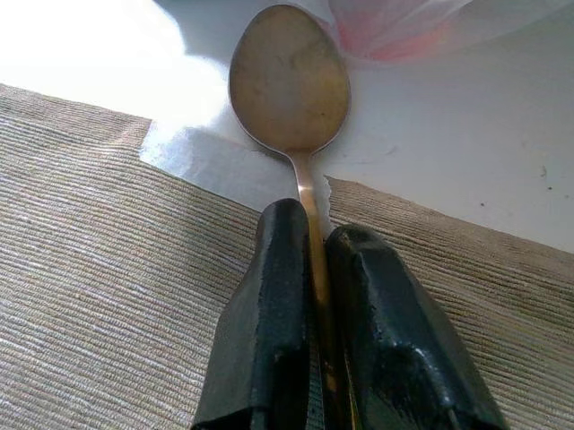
the point at <511, 187> depth value (centimetres) = 12
estimated 3D distance, the brass-coloured spoon seen at <289, 81> to the point at <510, 390> (centimetres) = 11
the brass-coloured spoon seen at <289, 81> depth value (centimetres) = 13
closer: the point at <549, 323> or the point at <502, 174> = point at <549, 323>
range to the point at <523, 240> (centimetres) = 11
distance from camera to the point at <51, 405> (centimetres) = 9
more distant of the point at <510, 390> / the point at <13, 153> = point at <13, 153>
